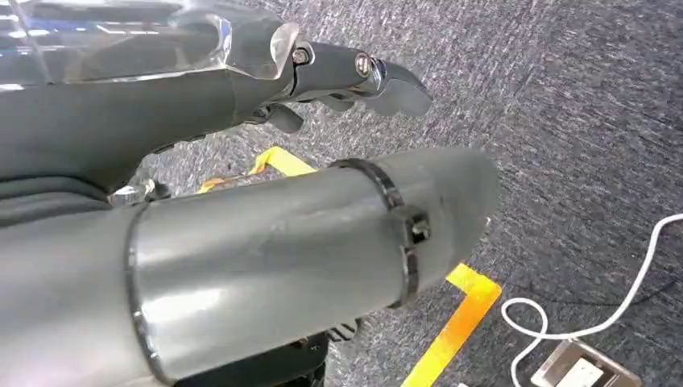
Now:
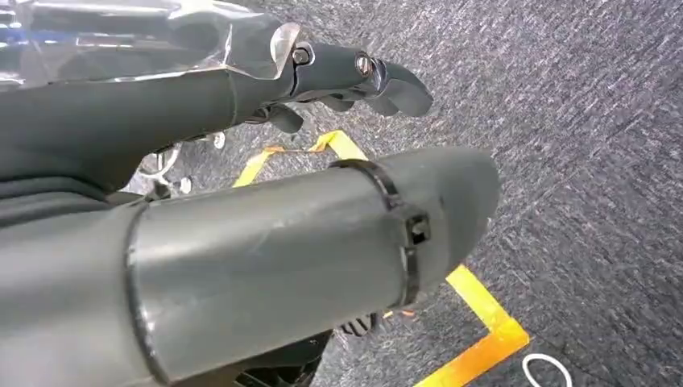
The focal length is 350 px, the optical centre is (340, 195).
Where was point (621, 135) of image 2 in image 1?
[524, 88]
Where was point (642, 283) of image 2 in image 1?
[575, 209]
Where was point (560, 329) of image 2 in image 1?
[524, 270]
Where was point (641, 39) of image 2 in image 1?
[515, 6]
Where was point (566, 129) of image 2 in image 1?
[479, 94]
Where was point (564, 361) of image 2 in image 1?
[534, 298]
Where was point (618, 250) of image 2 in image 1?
[550, 187]
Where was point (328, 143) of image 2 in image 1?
[267, 162]
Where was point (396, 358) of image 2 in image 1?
[389, 349]
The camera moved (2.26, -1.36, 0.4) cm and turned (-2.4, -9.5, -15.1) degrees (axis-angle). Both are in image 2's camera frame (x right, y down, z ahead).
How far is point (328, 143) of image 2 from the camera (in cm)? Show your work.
Same point in image 1: (267, 162)
Lens distortion: small
With the camera's turn undone = (267, 162) rotated by (2.4, 9.5, 15.1) degrees = (338, 138)
Parallax in x = 338 - 328 = 10 px
Pixels from centre = 338 - 340 = -2 px
Depth = (focal length × move right - pixels from centre × move ahead) / parallax = (350 × 2.26 - (-2) × 0.4) / 10 = (791 - (-0.8)) / 10 = 791.8 / 10 = 79.2 cm
